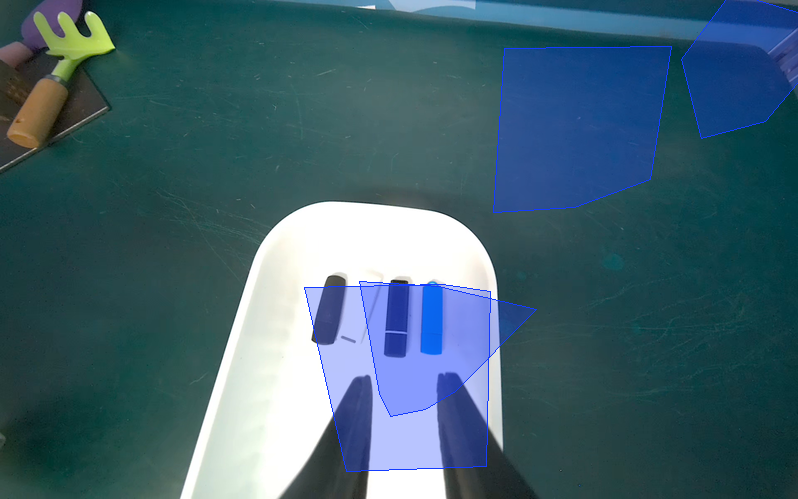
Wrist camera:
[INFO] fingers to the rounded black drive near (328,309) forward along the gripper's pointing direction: 0.124 m.
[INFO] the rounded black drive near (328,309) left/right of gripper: Left.
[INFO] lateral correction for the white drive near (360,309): 0.033 m to the left.
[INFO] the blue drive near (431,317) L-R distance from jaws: 0.027 m to the right.
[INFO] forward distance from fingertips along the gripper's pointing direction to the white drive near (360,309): 0.129 m.
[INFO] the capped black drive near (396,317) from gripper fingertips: 0.141 m.
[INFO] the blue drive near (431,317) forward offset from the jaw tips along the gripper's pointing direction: 0.123 m.
